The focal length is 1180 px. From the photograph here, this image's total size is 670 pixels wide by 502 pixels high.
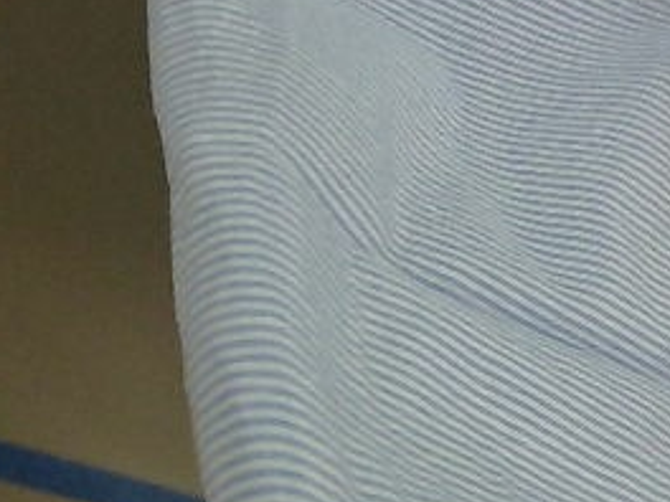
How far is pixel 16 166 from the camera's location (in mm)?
279

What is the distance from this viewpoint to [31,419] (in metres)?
0.28

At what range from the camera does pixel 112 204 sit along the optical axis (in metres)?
0.28

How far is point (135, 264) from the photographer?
0.29 m

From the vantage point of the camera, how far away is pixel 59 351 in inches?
11.17

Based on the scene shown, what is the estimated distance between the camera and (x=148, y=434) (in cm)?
29.0

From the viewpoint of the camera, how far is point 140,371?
28.9 cm

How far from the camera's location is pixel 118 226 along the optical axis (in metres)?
0.29

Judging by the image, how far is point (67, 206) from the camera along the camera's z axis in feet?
0.93
